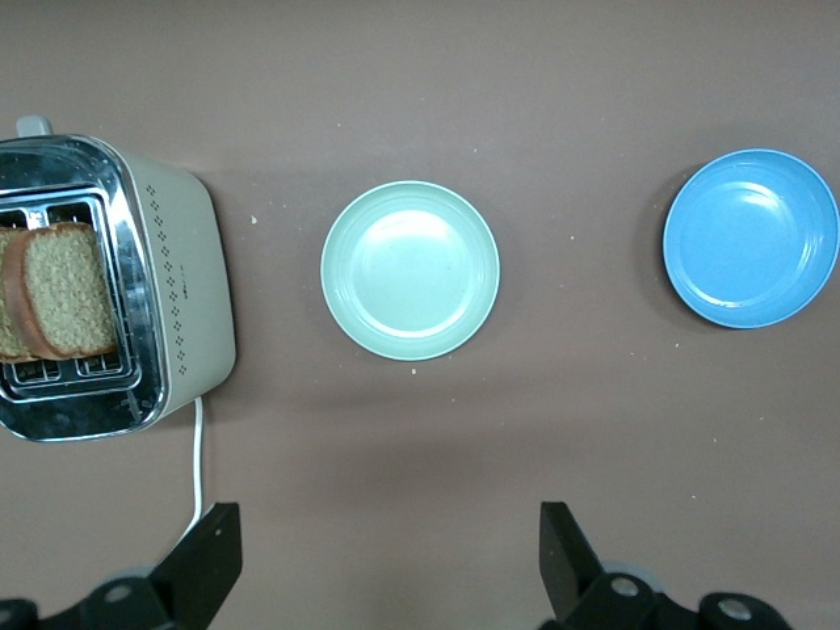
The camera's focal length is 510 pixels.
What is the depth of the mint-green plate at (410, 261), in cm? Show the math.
Real size: about 20.0 cm
Edges: (410, 181), (410, 360)
Apparent size = 360 - 181 = 179 px
Depth = focal length * real size / apparent size = 510 * 20.0 / 179 = 57.0 cm
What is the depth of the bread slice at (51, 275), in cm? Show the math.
Real size: about 10.1 cm
Edges: (41, 228), (70, 357)
Apparent size = sqrt((70 - 41)^2 + (357 - 228)^2) = 132 px
Depth = focal length * real size / apparent size = 510 * 10.1 / 132 = 39.0 cm
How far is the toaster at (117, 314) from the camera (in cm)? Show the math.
Real size: about 23.5 cm
Edges: (117, 150), (117, 433)
Apparent size = 433 - 150 = 283 px
Depth = focal length * real size / apparent size = 510 * 23.5 / 283 = 42.3 cm
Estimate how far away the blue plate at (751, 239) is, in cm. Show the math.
Real size: about 19.8 cm
Edges: (752, 150), (752, 327)
Apparent size = 327 - 150 = 177 px
Depth = focal length * real size / apparent size = 510 * 19.8 / 177 = 57.1 cm
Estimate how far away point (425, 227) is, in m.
0.576
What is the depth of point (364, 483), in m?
0.620
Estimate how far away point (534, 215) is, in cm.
58.2
